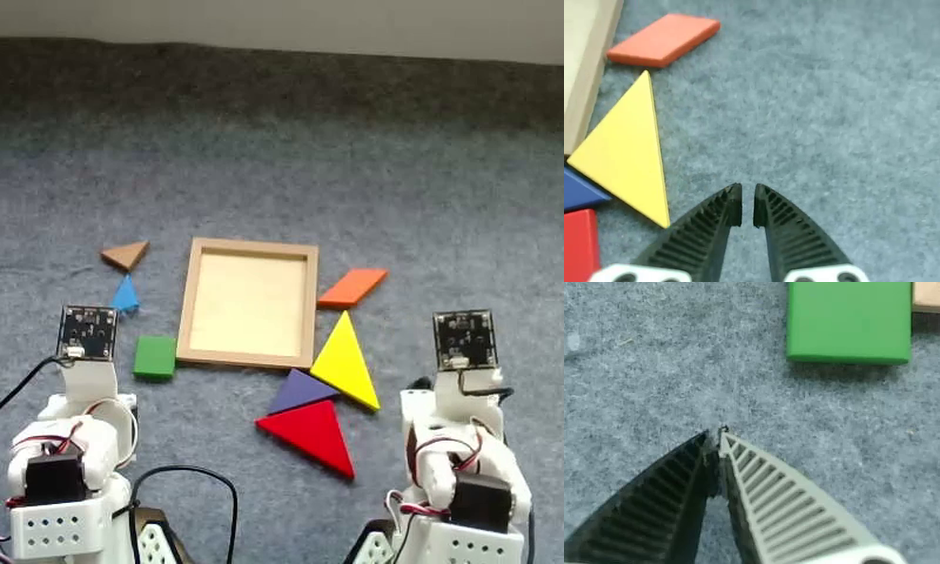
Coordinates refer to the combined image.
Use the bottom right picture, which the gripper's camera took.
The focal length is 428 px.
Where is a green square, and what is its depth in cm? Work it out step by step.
Location: (850, 302)
Edge pixels: (787, 302), (911, 304)
Size in the image = sqrt((911 - 787)^2 + (304 - 302)^2) = 124 px
True size: about 3.5 cm
Distance = focal length * true size / size in the image = 428 * 3.5 / 124 = 12.1 cm
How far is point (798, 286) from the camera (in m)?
0.125
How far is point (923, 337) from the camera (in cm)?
13.2
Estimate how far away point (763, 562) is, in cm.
7.9
